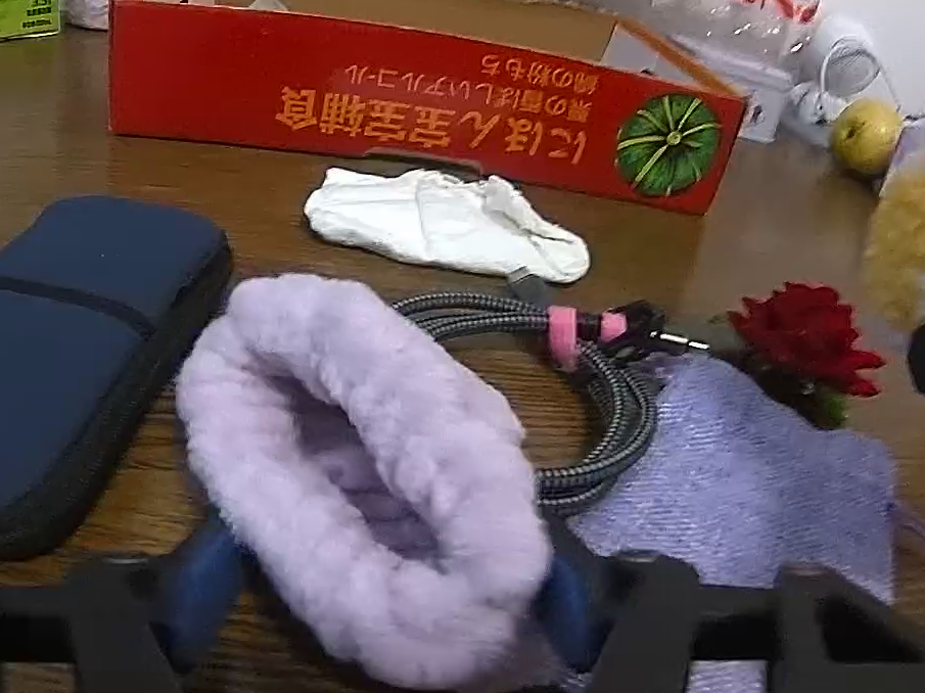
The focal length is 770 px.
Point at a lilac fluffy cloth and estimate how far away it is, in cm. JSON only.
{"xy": [288, 373], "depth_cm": 15.6}
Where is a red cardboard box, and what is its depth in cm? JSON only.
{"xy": [544, 92], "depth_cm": 35.2}
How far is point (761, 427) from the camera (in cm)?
22.4
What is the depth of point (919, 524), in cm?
20.0
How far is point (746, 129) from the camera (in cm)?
57.4
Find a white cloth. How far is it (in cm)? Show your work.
Position in the image: (425, 217)
Edge pixels: (306, 202), (578, 236)
Size in pixels = √((578 − 306)² + (236 − 202)²) = 274 px
Real size ≈ 11.3 cm
Distance from the camera = focal length × real size / size in pixels = 770 × 11.3 / 274 = 31.8 cm
